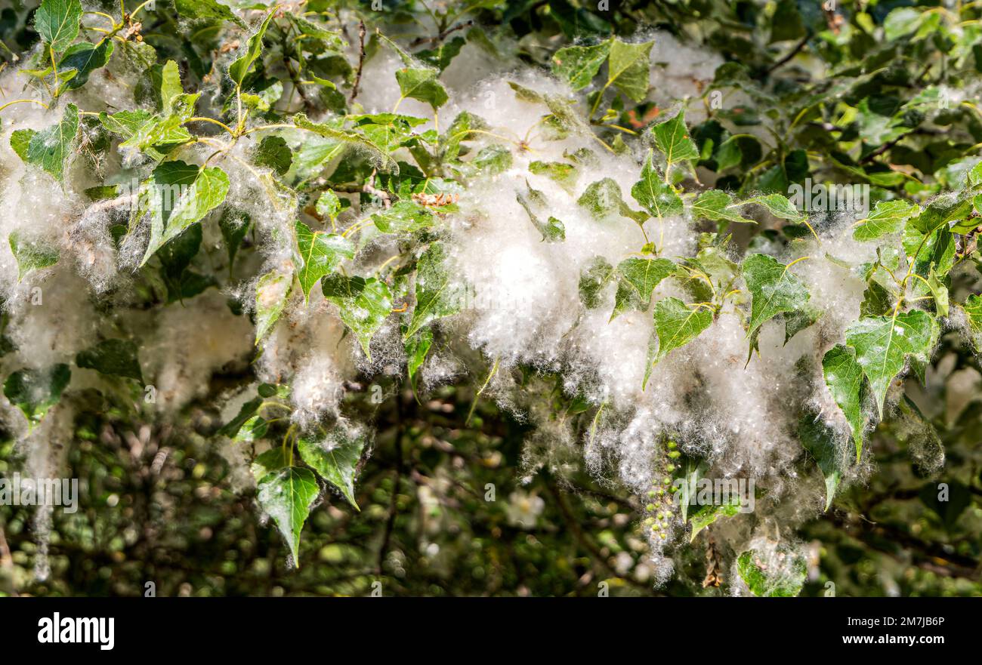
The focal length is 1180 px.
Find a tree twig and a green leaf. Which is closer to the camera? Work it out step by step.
Tree twig: at (359, 58), depth ≈ 80.4 cm
Green leaf: at (349, 140), depth ≈ 68.4 cm
Depths: 68.4 < 80.4
Closer: green leaf
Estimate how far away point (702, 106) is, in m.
0.905
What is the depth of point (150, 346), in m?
0.858
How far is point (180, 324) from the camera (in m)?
0.864
